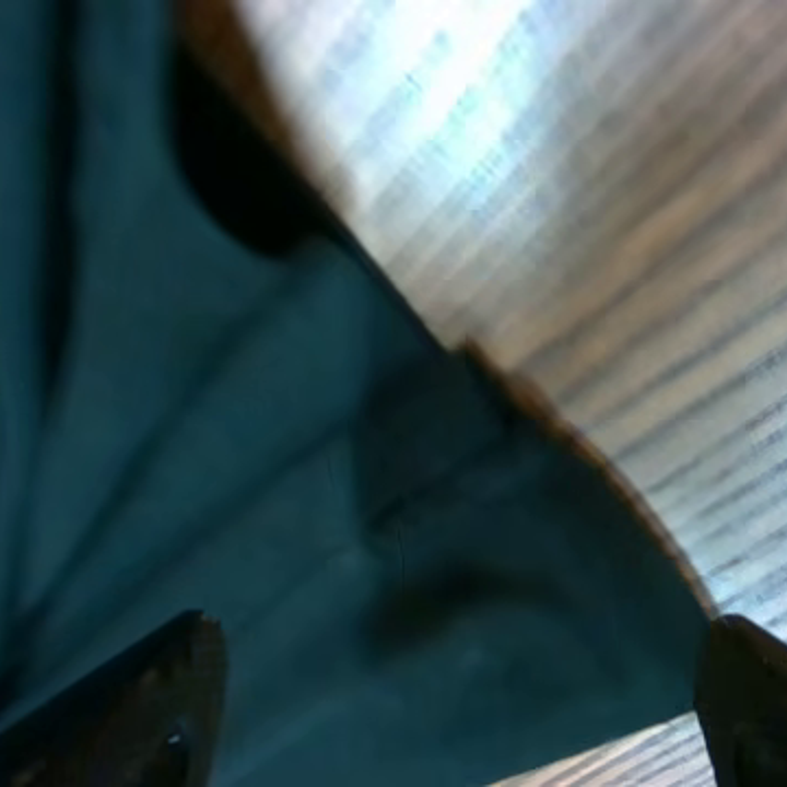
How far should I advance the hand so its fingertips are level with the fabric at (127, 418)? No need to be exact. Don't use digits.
Seven centimetres.
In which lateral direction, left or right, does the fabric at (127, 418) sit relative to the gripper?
Left.
